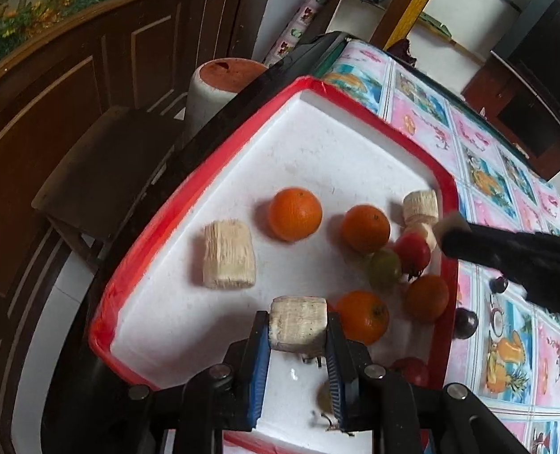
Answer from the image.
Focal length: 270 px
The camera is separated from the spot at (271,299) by 6.3in.
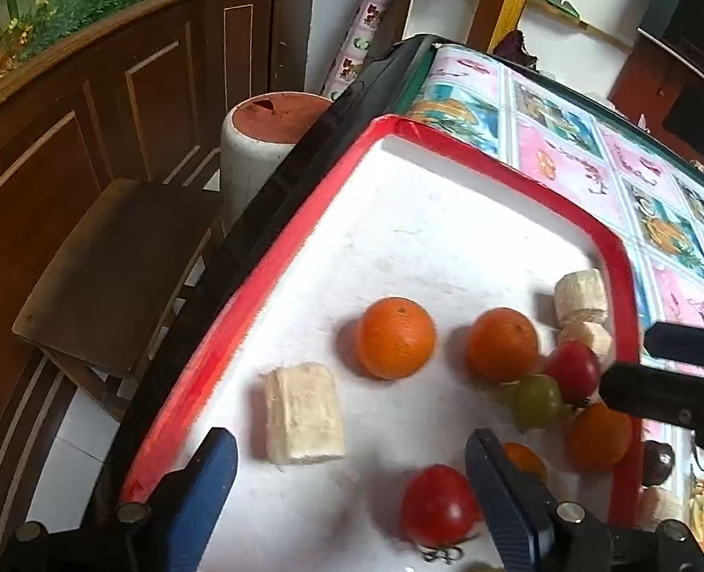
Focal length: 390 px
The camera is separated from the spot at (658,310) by 9.7in.
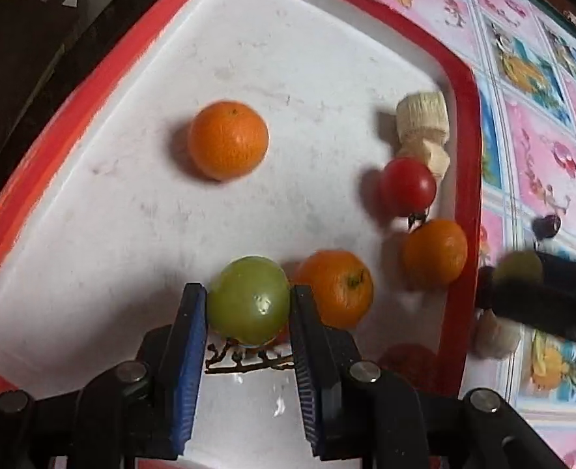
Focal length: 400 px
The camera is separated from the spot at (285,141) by 7.9in.
